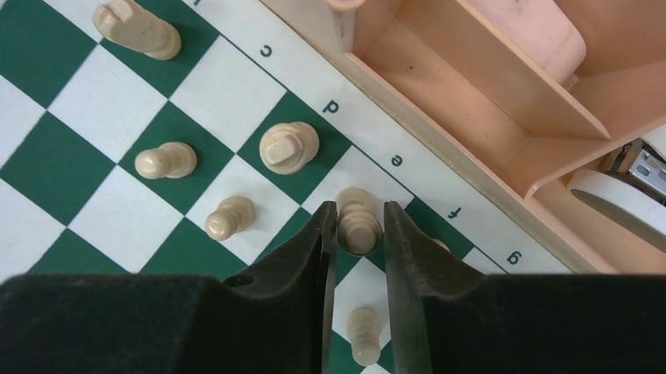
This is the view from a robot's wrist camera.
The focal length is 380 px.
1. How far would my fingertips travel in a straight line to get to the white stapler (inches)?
4.1 inches
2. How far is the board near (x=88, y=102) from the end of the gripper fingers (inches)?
5.0 inches
